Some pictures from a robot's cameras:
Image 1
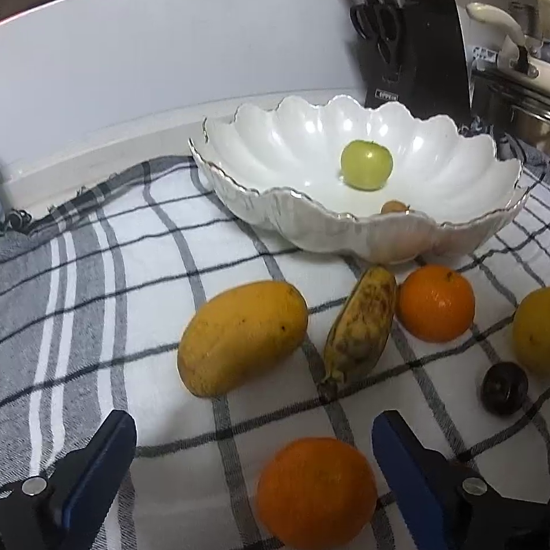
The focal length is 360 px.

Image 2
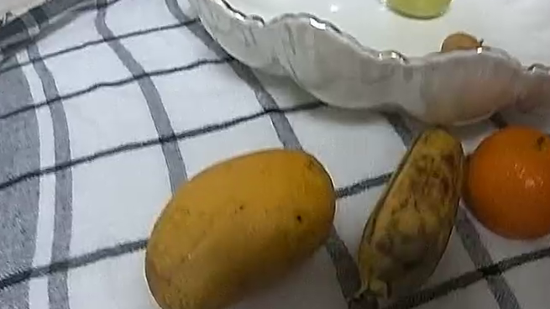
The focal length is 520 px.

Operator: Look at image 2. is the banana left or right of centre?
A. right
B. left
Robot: A.
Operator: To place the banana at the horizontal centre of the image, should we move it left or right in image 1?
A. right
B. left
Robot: B.
